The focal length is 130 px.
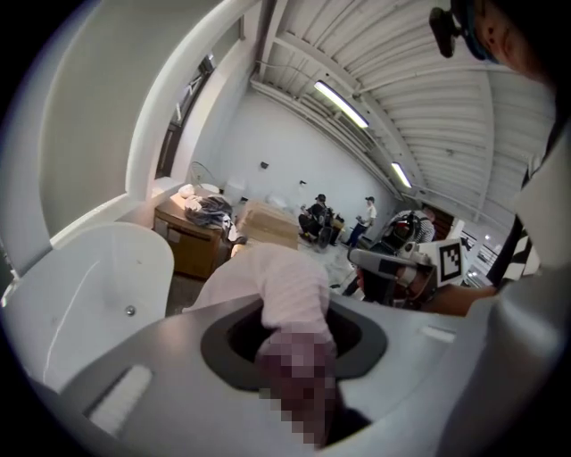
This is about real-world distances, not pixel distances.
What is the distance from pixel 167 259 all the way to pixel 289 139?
3.249 meters

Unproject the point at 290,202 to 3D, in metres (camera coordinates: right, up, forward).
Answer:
(0.077, 0.680, 3.529)

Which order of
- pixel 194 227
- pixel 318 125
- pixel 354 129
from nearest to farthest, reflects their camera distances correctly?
pixel 194 227 < pixel 354 129 < pixel 318 125

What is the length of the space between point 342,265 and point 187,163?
3013 millimetres

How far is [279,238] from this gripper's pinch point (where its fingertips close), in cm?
107.9

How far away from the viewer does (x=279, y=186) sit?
10.701 ft

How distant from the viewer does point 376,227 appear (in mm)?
4899

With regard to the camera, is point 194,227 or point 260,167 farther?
point 260,167

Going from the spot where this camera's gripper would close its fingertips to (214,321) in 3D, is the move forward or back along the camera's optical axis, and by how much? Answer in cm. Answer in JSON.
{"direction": "back", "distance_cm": 3.9}

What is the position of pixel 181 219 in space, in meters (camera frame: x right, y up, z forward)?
(-0.664, 0.053, 0.711)

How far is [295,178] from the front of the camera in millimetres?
3275

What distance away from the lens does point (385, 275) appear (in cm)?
16.5

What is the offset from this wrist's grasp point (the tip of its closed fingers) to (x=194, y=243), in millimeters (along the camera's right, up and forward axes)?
(-605, -48, 651)

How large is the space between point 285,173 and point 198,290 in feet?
9.775

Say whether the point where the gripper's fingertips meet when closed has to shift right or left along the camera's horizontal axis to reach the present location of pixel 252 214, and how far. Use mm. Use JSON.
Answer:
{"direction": "left", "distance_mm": 297}

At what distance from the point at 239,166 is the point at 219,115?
4.291ft

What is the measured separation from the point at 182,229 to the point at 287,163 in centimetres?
289.7

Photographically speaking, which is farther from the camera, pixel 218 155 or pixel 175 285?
pixel 218 155

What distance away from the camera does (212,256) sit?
862 millimetres

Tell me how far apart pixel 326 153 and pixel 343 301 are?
375.7 centimetres

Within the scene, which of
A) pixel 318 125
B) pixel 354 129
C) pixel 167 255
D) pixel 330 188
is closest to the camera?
pixel 167 255

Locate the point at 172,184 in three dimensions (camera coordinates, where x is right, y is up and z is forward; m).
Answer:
(-1.299, 0.490, 1.201)

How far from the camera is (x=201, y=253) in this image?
815 mm

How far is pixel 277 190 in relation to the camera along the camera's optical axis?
3300mm

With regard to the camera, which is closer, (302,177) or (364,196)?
(302,177)

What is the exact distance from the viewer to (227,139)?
2445mm

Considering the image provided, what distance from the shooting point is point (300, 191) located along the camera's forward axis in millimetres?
3456
